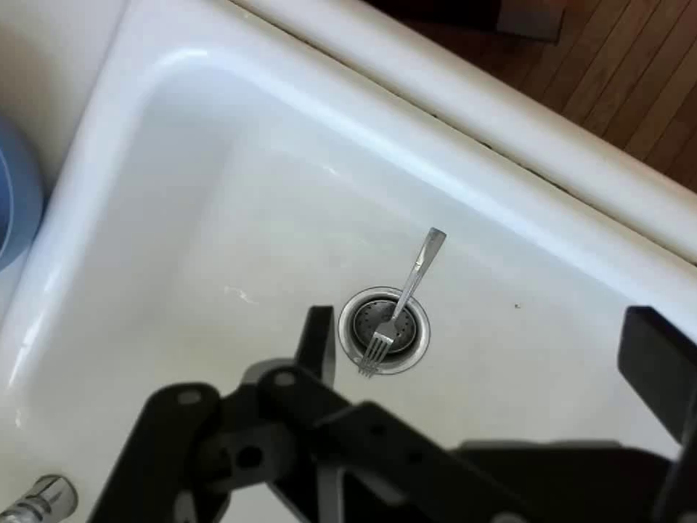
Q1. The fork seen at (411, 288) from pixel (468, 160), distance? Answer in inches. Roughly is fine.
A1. around 10 inches

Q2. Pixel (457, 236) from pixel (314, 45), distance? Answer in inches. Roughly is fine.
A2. around 11 inches

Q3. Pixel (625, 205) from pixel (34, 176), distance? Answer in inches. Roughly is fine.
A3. around 18 inches

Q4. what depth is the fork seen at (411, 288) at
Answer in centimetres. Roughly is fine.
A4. around 62 centimetres

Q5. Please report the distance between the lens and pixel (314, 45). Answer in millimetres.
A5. around 417 millimetres

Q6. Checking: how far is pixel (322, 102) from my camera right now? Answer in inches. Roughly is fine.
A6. around 16 inches

